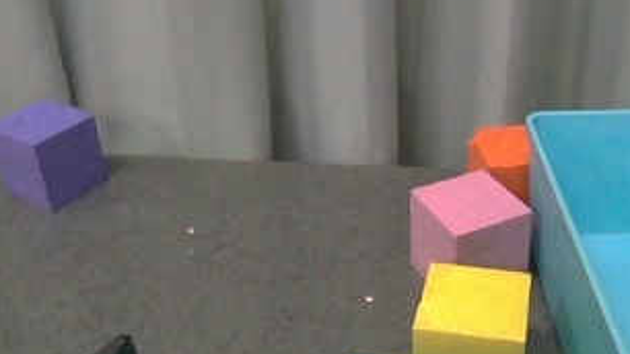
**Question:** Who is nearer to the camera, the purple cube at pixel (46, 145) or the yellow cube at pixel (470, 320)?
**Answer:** the yellow cube

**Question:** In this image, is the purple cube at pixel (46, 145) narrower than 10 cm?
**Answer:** yes

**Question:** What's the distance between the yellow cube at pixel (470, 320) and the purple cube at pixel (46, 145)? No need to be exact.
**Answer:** roughly 0.38 m

